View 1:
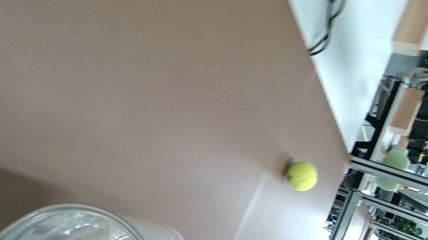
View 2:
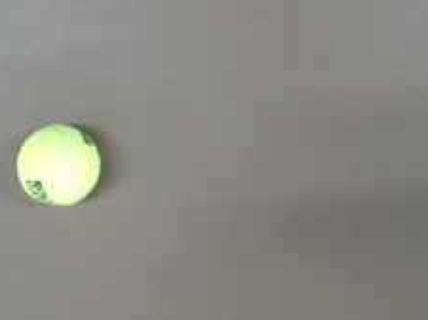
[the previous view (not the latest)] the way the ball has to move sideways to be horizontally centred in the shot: left.
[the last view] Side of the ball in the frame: left.
